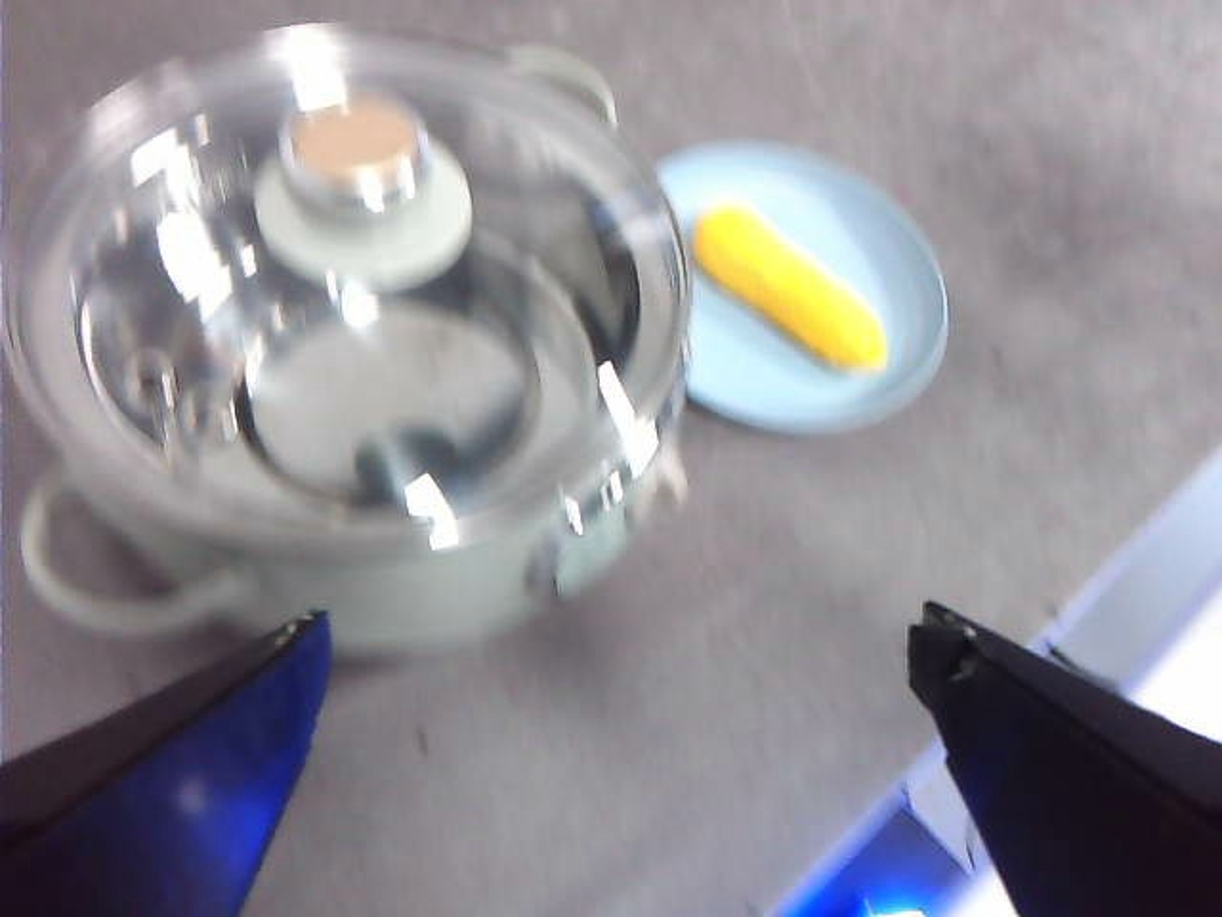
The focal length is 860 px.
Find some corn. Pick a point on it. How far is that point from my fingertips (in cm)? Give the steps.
Where the fingertips would meet: at (632, 668), depth ≈ 12.3 cm
Corn: at (787, 287), depth ≈ 47.9 cm
Ahead = object depth - fingertip depth = 47.9 - 12.3 = 35.6 cm
Right of the fingertips ≈ 8.9 cm
Down from the fingertips ≈ -12.5 cm
Total distance = √(ahead² + right² + down²) = √(35.6² + 8.9² + (-12.5)²) = 38.8 cm
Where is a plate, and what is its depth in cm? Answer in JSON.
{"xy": [907, 352], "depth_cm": 49.0}
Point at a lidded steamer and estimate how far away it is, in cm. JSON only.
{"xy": [346, 344], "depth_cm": 41.6}
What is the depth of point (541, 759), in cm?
38.0
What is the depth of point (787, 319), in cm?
48.3
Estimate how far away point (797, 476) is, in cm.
46.1
